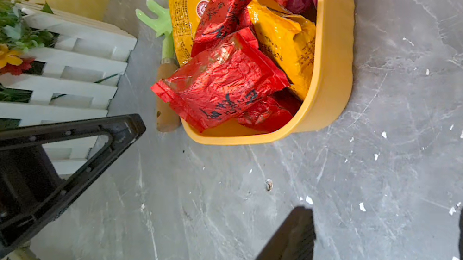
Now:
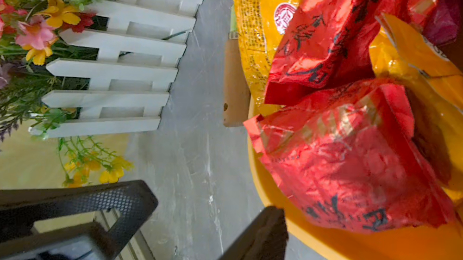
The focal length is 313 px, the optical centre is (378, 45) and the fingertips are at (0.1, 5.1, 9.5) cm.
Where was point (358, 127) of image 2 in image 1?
[232, 52]
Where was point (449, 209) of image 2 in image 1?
[285, 78]
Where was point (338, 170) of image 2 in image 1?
[226, 78]
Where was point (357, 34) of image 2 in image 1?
[243, 8]
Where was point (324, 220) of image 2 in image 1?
[223, 114]
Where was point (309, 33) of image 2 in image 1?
[216, 11]
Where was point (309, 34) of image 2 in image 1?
[216, 11]
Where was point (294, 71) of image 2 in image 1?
[207, 32]
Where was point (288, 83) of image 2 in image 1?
[204, 39]
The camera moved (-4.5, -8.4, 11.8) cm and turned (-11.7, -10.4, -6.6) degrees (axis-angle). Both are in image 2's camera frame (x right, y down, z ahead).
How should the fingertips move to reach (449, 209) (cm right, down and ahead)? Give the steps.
In image 1: (285, 78)
Lens distortion: small
Without the rotation = (285, 78) rotated by (11.7, 10.4, 6.6) degrees = (345, 6)
Shift in y = 6 - 209 = -203 px
Pixels from centre = 6 - 45 = -39 px
Depth = (focal length * move down - pixels from centre * move ahead) / shift = (313 * (-8.4) - (-39) * 11.8) / (-203) = (-2629.2 - (-460.2)) / (-203) = -2169 / (-203) = 10.7 cm
Right of the camera ≈ 2.4 cm
Down from the camera ≈ 5.2 cm
Offset = (right, down, depth) - fingertips = (2.4, 5.2, 10.7) - (0.1, 5.1, 9.5) = (2.3, 0.1, 1.2) cm
Between the fingers? maybe
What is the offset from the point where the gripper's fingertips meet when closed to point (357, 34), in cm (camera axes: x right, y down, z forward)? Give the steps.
In image 1: (243, 8)
Lens distortion: small
Without the rotation = (243, 8) rotated by (11.7, 10.4, 6.6) degrees = (310, -67)
Shift in y = -67 - 34 = -101 px
Pixels from centre = -67 - 45 = -112 px
Depth = (focal length * move down - pixels from centre * move ahead) / shift = (313 * (-8.4) - (-112) * 11.8) / (-101) = (-2629.2 - (-1321.6)) / (-101) = -1307.6 / (-101) = 12.9 cm
Right of the camera = (x - centre x) * depth / focal length = (357 - 378) * 12.9 / 313 = -0.9 cm
Down from the camera = (y - centre y) * depth / focal length = (34 - 45) * 12.9 / 313 = -0.5 cm
Offset = (right, down, depth) - fingertips = (-0.9, -0.5, 12.9) - (0.1, 5.1, 9.5) = (-1.0, -5.6, 3.4) cm
Between the fingers? no
